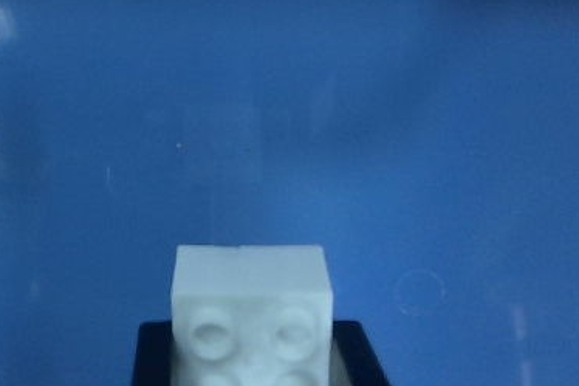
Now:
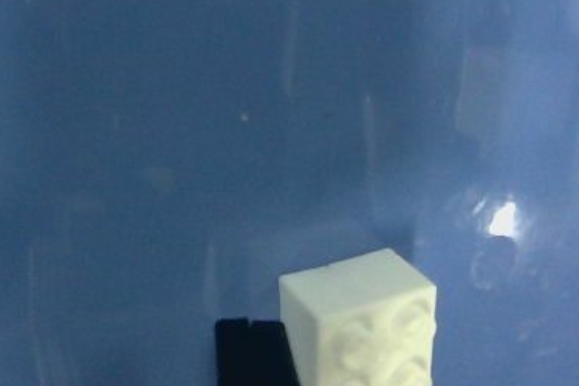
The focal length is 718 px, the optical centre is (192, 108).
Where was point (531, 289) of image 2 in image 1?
[463, 329]
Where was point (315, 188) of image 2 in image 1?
[236, 208]
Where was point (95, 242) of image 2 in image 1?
[68, 225]
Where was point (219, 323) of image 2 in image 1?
on the gripper
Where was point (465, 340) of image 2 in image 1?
[394, 363]
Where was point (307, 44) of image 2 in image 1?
[222, 99]
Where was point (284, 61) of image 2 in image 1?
[204, 110]
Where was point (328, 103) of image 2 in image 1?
[244, 144]
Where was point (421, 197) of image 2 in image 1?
[335, 229]
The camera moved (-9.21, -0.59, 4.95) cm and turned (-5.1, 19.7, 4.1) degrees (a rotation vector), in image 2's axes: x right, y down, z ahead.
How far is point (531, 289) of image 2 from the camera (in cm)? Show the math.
Same point in image 1: (463, 329)
Lens distortion: small
Corrected for the turn = (463, 329) rotated by (5.1, -19.7, -4.1) degrees = (213, 238)
Shift in x = 213 − 531 = -318 px
Pixels from centre = 213 − 192 = 21 px
Depth = (focal length × move right − pixels from centre × move ahead) ÷ shift = (718 × (-9.21) − 21 × 4.95) ÷ (-318) = (-6612.78 − 103.95) ÷ (-318) = -6716.73 ÷ (-318) = 21.1 cm
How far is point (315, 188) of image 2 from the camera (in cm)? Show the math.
Same point in image 1: (236, 208)
Lens distortion: small
Corrected for the turn = (236, 208) rotated by (5.1, -19.7, -4.1) degrees = (-11, 151)
Shift in x = -11 − 315 = -326 px
Pixels from centre = -11 − 192 = -203 px
Depth = (focal length × move right − pixels from centre × move ahead) ÷ shift = (718 × (-9.21) − (-203) × 4.95) ÷ (-326) = (-6612.78 − (-1004.85)) ÷ (-326) = -5607.93 ÷ (-326) = 17.2 cm
